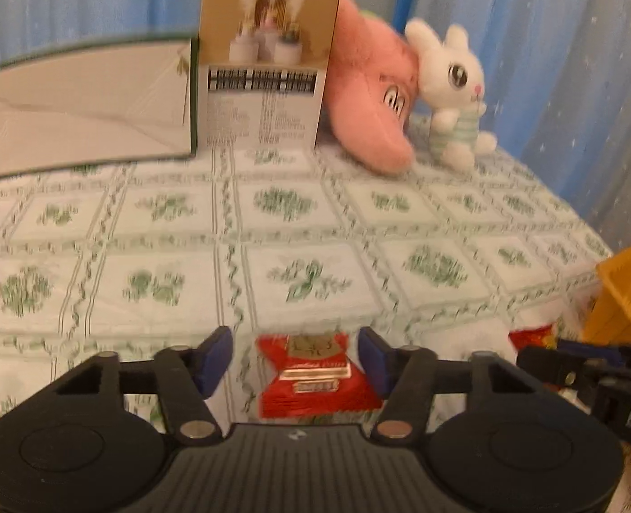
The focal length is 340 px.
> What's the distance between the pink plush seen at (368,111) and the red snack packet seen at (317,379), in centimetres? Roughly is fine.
around 30 cm
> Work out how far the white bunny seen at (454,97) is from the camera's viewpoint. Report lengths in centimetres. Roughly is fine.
around 35 cm
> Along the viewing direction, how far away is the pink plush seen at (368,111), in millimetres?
around 338 mm
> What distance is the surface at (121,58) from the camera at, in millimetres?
around 228 mm
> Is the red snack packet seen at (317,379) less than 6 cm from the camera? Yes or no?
no
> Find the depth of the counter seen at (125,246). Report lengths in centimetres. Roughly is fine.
around 22 cm
